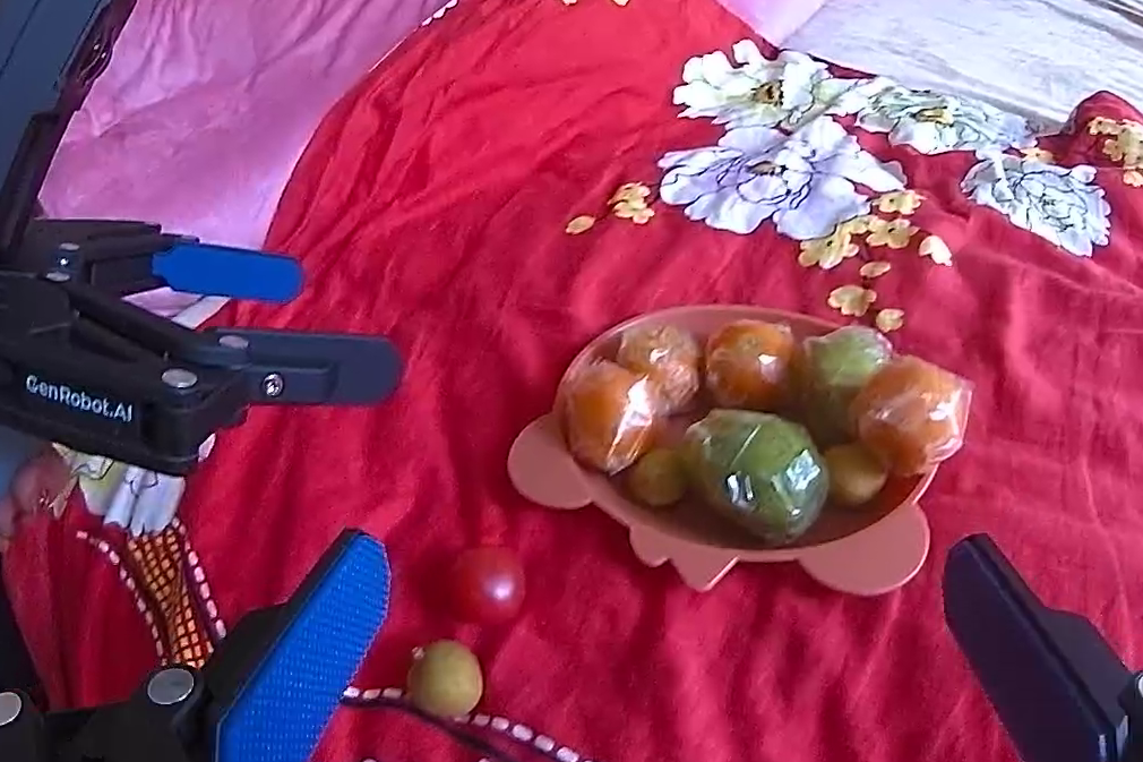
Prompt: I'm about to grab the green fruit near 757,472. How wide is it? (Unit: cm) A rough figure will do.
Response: 5

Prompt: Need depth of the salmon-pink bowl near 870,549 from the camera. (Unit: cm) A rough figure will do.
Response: 22

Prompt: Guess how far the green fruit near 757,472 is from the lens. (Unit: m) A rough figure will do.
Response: 0.23

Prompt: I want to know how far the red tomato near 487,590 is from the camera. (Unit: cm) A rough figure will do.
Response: 22

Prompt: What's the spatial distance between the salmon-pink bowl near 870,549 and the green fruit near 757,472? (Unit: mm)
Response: 47

